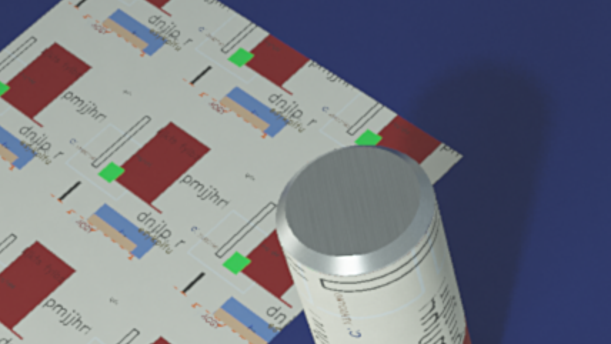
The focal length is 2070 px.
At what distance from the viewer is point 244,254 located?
84.1cm

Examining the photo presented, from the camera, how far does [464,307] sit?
31.65 inches

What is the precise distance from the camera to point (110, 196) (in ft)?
2.87

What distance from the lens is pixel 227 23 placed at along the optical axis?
3.023 feet

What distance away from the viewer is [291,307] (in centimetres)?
82.0

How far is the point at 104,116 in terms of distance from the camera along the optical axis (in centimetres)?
90.2

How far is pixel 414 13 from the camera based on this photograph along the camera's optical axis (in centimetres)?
90.3

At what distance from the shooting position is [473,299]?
80.6 centimetres

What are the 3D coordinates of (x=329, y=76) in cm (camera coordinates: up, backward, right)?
(4.1, -89.1, 1.0)

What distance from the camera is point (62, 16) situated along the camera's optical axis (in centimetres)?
94.4
